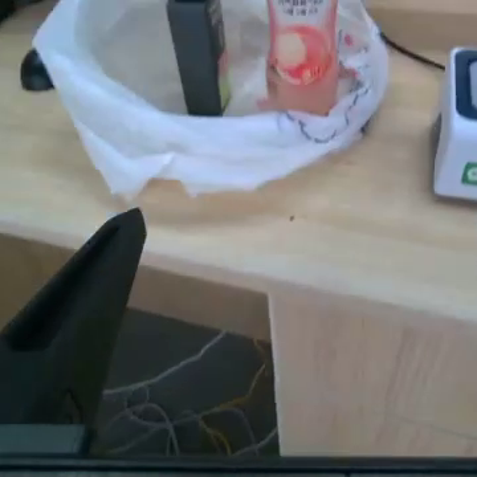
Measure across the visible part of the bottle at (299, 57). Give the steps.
Physical span ≈ 5.8 cm
Endpoints: (268, 57), (337, 57)
Apparent span = 337 - 268 = 69 px
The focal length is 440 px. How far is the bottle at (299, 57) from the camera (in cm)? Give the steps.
Depth = focal length · physical span / apparent span = 440 · 5.8 / 69 = 37.0 cm
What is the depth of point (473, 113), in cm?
28.5
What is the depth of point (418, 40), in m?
0.502
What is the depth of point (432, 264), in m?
0.283
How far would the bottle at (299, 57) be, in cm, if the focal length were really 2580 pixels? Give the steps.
Depth = focal length · physical span / apparent span = 2580 · 5.8 / 69 = 216.9 cm
